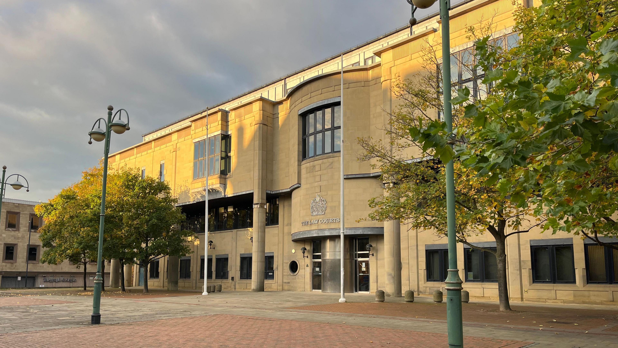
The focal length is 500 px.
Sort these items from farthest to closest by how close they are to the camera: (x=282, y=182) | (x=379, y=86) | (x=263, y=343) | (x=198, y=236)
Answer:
(x=198, y=236) > (x=282, y=182) > (x=379, y=86) > (x=263, y=343)

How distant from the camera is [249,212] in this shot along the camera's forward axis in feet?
155

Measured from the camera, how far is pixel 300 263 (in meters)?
40.4

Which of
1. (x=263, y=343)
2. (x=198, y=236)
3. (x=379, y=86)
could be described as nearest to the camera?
(x=263, y=343)

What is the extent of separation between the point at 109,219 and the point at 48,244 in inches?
432

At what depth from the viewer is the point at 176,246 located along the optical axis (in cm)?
4116

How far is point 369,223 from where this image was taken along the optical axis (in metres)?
35.0

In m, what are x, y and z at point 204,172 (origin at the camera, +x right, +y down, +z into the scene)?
(-10.12, -0.15, 47.81)

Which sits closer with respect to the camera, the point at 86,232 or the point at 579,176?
the point at 579,176

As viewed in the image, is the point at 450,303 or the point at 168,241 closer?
the point at 450,303

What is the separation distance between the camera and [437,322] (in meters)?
17.1

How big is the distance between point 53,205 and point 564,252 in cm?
4529

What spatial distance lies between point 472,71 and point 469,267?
1360 cm

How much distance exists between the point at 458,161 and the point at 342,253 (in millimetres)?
11809

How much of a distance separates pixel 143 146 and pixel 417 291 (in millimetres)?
41141

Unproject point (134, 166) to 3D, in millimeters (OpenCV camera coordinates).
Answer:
(-21781, -957, 61969)

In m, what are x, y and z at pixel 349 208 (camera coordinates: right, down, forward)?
(2.95, 2.49, 35.66)

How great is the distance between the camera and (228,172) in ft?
153

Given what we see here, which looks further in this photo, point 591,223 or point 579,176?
point 591,223

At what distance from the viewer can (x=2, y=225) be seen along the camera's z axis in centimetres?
6850

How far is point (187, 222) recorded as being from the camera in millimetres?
54938

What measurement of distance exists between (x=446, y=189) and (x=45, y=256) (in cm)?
4274

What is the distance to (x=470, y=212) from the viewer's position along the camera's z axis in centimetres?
1902
